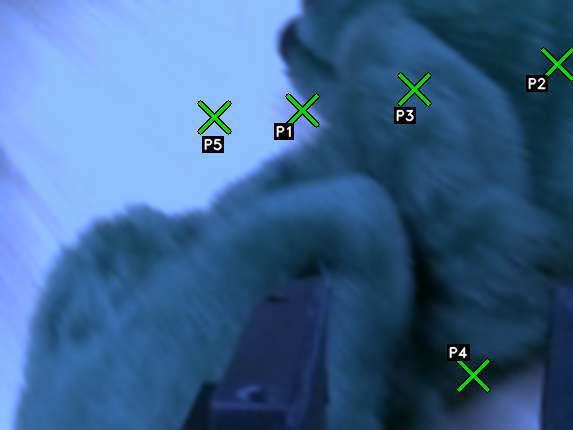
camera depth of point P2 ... 15.3 cm
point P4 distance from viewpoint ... 16.4 cm
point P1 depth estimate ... 23.2 cm
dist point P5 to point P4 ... 11.7 cm
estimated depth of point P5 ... 23.9 cm
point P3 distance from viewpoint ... 14.1 cm
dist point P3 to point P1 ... 9.3 cm
